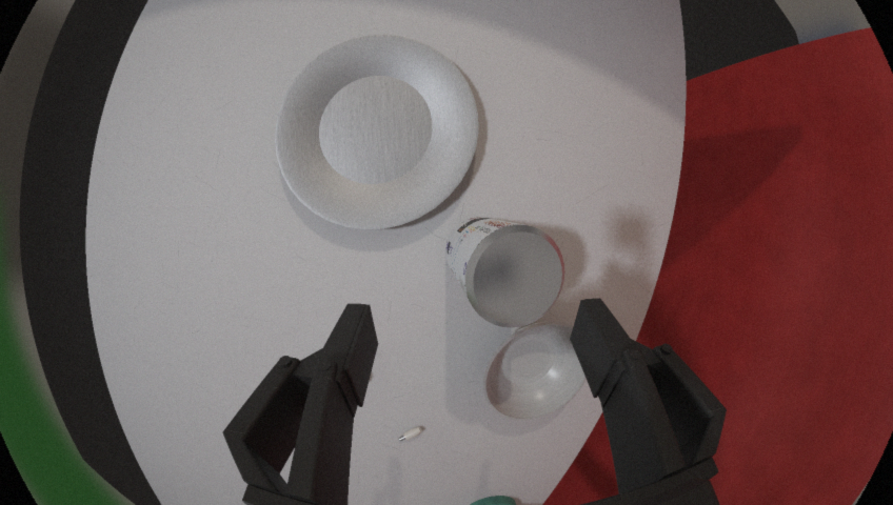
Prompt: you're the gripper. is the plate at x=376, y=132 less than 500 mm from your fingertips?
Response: yes

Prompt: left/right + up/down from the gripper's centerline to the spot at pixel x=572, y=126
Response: 121 mm to the right, 73 mm up

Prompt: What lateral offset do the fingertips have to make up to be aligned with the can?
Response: 22 mm to the right

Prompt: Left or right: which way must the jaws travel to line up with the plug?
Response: left

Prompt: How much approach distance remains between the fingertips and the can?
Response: 55 mm

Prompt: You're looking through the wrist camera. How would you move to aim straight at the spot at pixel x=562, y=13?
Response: 125 mm to the right, 221 mm up

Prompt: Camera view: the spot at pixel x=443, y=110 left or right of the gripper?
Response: left

